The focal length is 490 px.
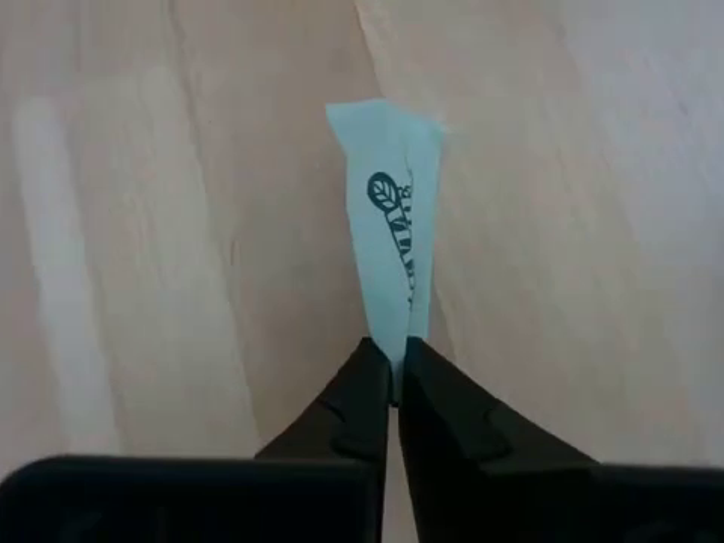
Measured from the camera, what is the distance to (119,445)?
4.23 inches

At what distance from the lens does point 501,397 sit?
110 millimetres

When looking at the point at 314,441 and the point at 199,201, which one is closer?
the point at 314,441

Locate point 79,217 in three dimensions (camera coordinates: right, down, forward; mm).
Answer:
(-69, -13, 114)

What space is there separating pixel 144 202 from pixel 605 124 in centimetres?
11.2

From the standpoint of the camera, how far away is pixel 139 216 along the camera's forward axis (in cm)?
11.4

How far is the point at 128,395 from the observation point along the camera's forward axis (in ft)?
0.357

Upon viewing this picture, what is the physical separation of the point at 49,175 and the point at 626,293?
14.0 cm

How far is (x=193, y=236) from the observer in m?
0.114

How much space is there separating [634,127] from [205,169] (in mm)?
102

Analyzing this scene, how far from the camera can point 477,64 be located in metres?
0.120

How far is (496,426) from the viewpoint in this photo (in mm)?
67

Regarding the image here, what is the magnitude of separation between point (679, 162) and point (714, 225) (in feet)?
0.054

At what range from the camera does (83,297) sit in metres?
0.112

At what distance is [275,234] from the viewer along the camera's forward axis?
0.114 meters

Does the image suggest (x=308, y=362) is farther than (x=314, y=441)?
Yes

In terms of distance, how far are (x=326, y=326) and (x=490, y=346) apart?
37 mm

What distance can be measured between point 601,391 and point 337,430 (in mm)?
73

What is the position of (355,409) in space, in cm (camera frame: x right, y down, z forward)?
(-0.1, 2.0, 7.1)

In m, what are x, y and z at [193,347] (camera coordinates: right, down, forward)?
(-0.039, 0.018, 0.111)
